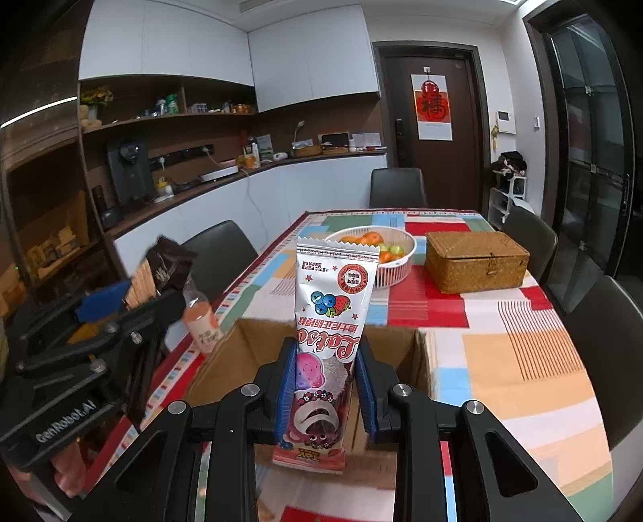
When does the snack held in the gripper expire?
Can't tell, no expiry date is readable in the photo.
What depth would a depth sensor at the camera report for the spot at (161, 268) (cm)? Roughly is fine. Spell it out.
Twelve centimetres
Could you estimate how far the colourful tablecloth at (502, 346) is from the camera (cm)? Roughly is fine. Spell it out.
Thirty-six centimetres
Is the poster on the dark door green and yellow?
No, the poster on the door is red and white.
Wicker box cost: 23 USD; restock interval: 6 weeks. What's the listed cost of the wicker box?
23 USD
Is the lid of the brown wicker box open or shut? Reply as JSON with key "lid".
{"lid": "shut"}
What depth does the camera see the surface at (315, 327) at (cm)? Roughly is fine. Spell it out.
Eleven centimetres
